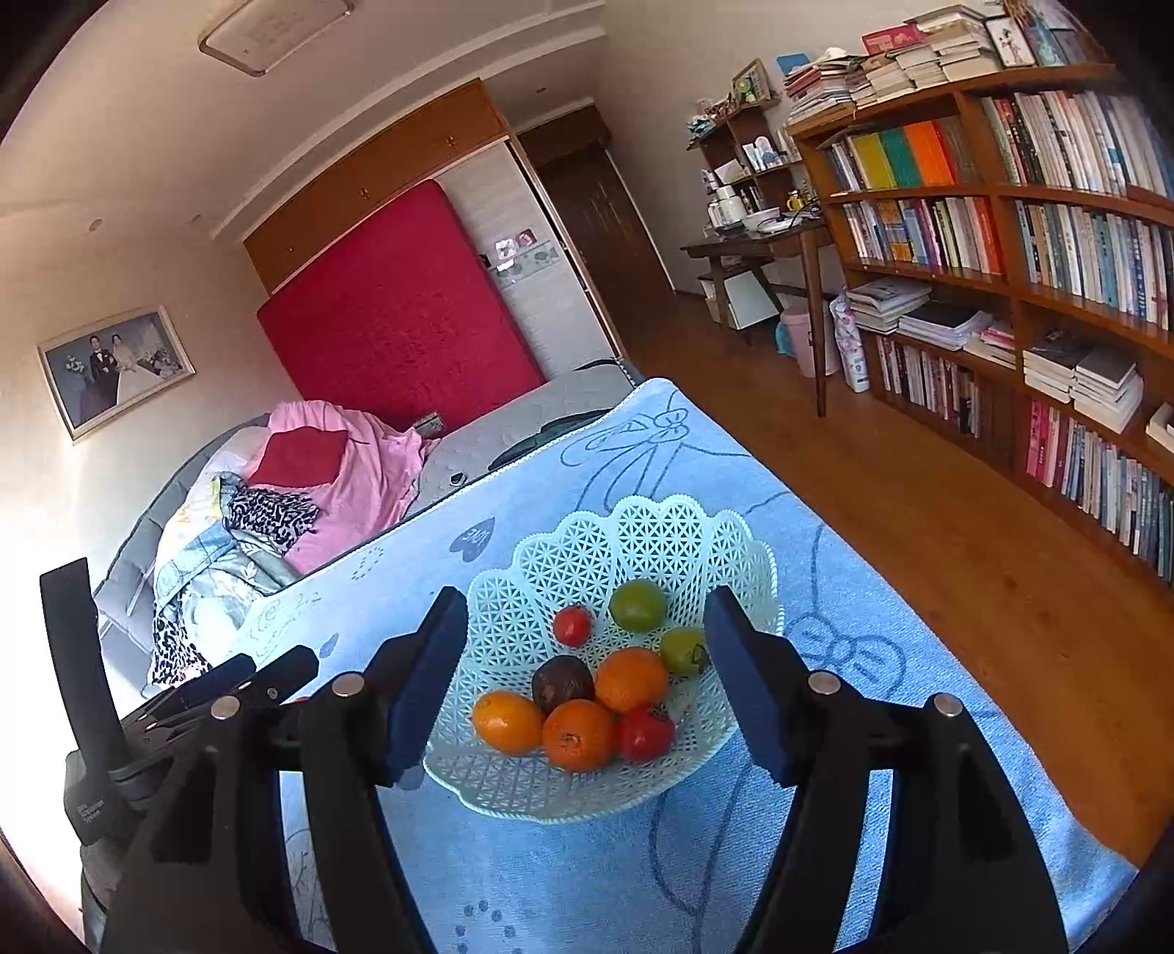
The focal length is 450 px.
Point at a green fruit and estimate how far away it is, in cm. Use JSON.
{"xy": [637, 607], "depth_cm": 26.1}
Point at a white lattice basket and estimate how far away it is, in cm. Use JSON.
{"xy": [666, 541], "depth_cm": 29.3}
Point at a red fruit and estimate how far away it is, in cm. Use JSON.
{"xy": [646, 733], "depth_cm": 18.6}
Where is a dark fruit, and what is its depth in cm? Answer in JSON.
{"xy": [560, 680], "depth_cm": 23.2}
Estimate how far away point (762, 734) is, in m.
0.073
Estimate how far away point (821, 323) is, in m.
1.460
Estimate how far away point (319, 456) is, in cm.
177.0
